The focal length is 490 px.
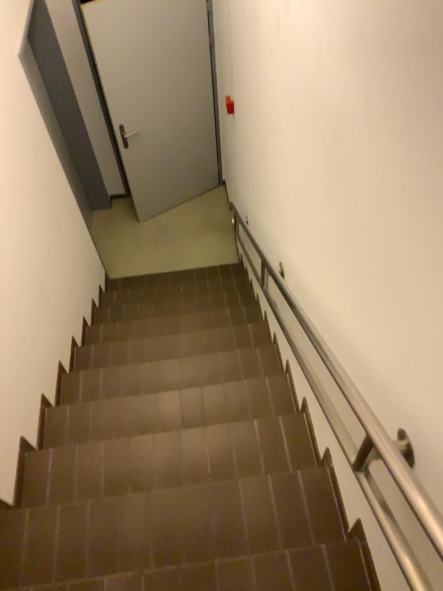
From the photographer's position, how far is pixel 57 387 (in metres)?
2.51

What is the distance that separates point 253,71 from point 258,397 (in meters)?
1.50

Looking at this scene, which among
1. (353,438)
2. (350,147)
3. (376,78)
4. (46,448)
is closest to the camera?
(376,78)

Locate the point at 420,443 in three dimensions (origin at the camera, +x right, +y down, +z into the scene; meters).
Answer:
(0.36, 0.28, 0.89)

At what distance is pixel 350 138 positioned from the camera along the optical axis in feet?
3.51

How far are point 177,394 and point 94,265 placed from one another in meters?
1.78

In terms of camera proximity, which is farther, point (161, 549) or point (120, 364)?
point (120, 364)

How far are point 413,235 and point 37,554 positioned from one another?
1.52m

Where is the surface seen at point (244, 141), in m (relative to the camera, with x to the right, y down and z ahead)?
(0.14, -0.89, 2.92)

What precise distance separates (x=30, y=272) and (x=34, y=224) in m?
0.29

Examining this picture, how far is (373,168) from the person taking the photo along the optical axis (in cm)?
96

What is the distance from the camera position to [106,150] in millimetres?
4363

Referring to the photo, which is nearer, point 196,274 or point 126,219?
point 196,274

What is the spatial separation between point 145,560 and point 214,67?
3.30m

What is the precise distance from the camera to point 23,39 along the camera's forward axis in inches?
97.6

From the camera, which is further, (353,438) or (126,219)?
(126,219)

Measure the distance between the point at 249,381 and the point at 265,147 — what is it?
1.12 m

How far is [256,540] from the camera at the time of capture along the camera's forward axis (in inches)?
62.4

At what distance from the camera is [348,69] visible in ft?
3.35

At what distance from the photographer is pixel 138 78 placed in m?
3.70

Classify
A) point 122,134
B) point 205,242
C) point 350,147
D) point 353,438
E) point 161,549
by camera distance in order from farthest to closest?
point 205,242 → point 122,134 → point 161,549 → point 353,438 → point 350,147

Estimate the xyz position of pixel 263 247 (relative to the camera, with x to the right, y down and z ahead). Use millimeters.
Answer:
(240, -239, 2760)

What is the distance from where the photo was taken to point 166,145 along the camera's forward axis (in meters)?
4.31
